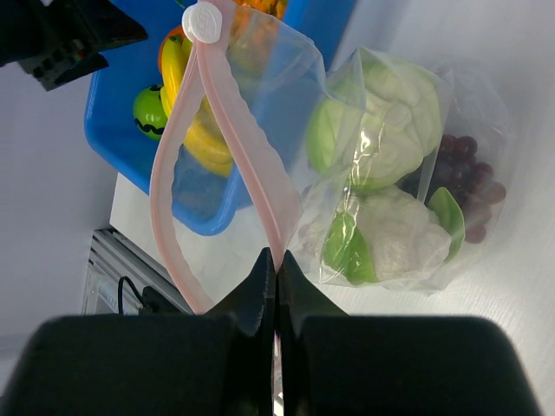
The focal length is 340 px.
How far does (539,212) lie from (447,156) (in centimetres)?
9.1

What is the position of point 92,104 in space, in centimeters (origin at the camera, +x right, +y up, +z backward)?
(-26.8, 15.2, -47.7)

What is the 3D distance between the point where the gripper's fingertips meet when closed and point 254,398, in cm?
8.9

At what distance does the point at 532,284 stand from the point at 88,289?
815mm

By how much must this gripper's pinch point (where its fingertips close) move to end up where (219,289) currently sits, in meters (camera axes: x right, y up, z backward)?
(-0.093, -0.102, -0.376)

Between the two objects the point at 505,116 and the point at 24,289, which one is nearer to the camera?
the point at 505,116

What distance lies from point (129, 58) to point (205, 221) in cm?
29.2

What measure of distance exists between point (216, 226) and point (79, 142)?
1.470 feet

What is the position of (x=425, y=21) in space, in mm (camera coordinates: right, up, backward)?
(145, 192, -338)

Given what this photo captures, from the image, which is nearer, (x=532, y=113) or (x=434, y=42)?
(x=532, y=113)

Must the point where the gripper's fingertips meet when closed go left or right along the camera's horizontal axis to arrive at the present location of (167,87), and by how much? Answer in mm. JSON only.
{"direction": "left", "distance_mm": 135}

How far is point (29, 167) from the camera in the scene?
585mm

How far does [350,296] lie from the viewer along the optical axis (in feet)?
1.317

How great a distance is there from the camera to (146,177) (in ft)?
1.383

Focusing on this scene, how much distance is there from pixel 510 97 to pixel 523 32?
0.181 ft

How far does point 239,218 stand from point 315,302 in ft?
1.341

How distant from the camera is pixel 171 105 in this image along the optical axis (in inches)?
16.15

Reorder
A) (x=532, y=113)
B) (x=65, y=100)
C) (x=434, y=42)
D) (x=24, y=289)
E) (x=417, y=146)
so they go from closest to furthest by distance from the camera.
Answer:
(x=417, y=146) → (x=532, y=113) → (x=434, y=42) → (x=65, y=100) → (x=24, y=289)

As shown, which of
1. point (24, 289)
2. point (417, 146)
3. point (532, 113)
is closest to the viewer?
point (417, 146)

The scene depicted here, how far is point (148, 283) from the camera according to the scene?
63.0 centimetres

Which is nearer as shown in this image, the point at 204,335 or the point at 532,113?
the point at 204,335

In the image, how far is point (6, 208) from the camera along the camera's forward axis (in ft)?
1.916

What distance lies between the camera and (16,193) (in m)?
0.586

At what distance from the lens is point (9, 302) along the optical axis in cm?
65.2

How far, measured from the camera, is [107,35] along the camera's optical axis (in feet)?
1.051

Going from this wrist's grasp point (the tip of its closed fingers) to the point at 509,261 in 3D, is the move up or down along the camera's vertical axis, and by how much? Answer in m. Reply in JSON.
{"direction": "down", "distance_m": 0.026}

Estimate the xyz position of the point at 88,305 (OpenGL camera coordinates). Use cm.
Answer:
(-43.9, -21.4, -76.9)
